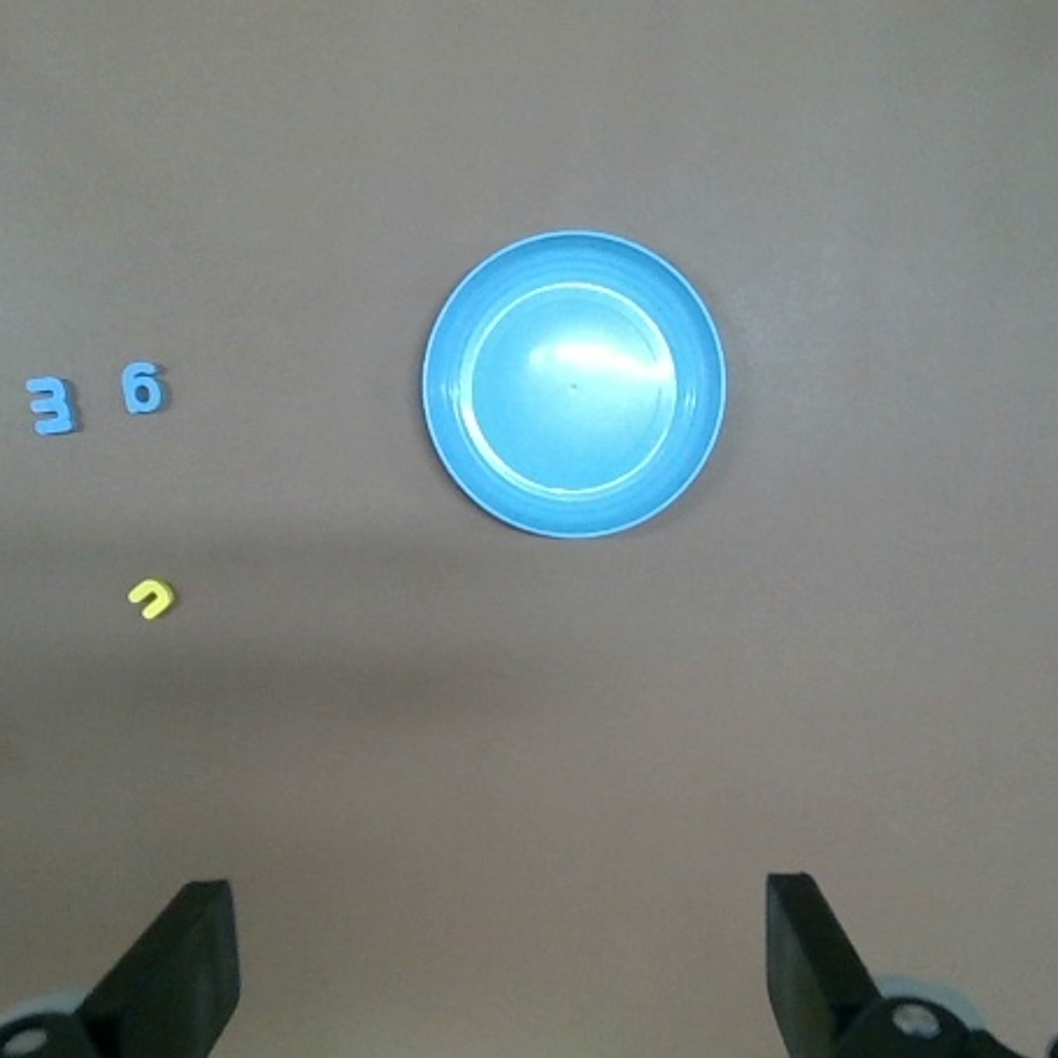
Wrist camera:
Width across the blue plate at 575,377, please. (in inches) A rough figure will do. around 8in
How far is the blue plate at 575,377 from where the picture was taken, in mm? around 600mm
